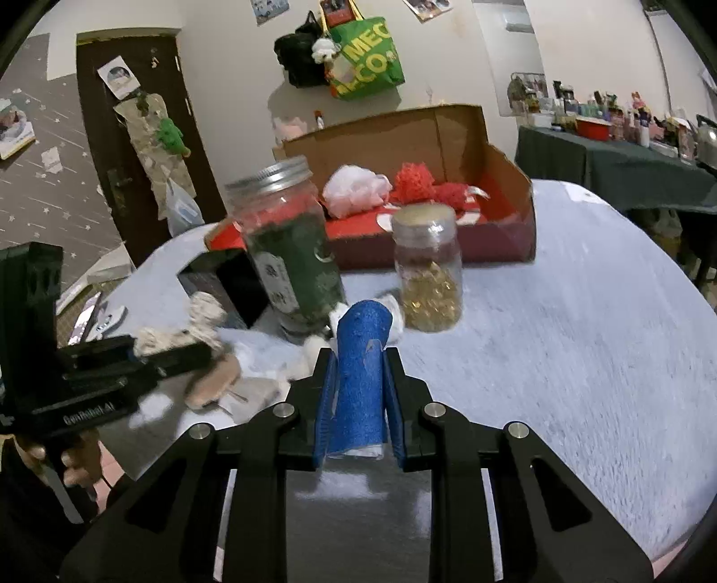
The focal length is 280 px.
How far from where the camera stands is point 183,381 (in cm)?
19.2

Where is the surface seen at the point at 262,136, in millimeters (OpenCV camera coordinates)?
(-546, -874, 1377)

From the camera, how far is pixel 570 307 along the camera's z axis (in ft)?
0.518

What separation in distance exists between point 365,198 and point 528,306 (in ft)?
0.885

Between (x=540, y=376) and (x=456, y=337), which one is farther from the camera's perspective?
(x=456, y=337)

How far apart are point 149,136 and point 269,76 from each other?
73.8 cm

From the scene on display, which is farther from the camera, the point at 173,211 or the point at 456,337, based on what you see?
the point at 173,211

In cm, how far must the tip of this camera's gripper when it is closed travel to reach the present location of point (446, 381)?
5.6

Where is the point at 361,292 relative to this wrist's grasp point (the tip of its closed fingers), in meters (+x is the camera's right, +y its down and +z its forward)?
(0.003, -0.032, 0.110)

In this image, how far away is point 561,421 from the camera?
100 mm

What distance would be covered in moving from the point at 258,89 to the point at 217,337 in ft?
5.271

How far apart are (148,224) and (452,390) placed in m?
1.551

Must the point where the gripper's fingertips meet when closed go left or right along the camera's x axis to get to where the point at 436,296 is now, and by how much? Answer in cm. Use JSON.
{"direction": "right", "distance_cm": 4.9}

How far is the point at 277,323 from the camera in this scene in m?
0.232

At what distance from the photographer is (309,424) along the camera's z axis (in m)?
0.072

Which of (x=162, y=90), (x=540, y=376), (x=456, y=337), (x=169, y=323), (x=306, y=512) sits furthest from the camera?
(x=162, y=90)

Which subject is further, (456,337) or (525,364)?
(456,337)

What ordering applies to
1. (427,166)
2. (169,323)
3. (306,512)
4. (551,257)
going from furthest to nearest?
(427,166) > (169,323) > (551,257) > (306,512)

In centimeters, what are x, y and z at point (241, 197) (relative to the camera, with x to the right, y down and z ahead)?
(-6.7, -5.2, 14.7)

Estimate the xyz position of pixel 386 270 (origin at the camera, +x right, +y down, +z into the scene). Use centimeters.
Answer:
(2.8, -1.5, 25.8)

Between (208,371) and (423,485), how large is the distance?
16.1 cm

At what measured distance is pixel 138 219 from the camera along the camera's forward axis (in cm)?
105.3

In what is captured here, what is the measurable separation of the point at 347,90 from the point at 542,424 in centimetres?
130.6

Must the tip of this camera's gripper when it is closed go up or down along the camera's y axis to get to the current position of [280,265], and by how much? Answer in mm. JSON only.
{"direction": "up", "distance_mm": 50}

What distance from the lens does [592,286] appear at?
0.542 feet

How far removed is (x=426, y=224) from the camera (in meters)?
0.148

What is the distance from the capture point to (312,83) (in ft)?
3.475
